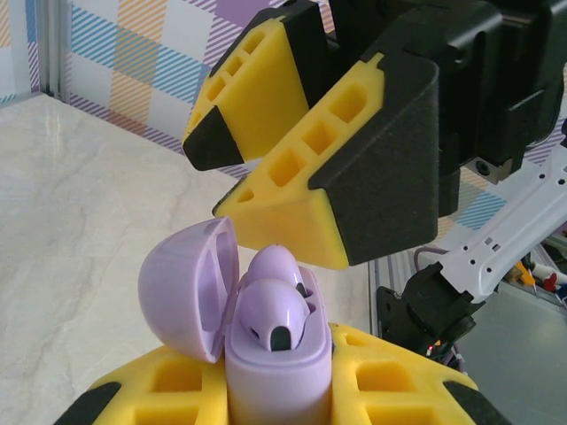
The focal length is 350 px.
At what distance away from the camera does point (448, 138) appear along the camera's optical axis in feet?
0.318

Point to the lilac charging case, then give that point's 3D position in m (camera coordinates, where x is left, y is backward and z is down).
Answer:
[266,381], at (0.002, -0.056, 0.027)

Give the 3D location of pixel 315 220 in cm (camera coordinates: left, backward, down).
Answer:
(-1.0, -9.0, 0.2)

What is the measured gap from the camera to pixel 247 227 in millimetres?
103

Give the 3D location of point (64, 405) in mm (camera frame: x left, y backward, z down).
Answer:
(194, -312, 175)

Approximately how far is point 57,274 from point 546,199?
0.551 m

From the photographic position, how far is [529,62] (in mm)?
86

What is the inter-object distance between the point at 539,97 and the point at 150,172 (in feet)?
1.987

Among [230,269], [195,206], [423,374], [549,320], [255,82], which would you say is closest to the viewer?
[423,374]

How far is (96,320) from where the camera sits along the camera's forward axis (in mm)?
381

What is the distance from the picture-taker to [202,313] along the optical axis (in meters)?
0.063

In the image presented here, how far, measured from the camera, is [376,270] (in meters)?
0.643

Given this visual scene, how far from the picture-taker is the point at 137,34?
2.175 feet

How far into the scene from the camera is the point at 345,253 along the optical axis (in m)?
0.101

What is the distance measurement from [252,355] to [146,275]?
2.4 cm

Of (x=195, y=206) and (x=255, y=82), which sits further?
(x=195, y=206)

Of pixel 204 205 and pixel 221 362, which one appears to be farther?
pixel 204 205

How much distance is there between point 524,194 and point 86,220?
1.806 ft
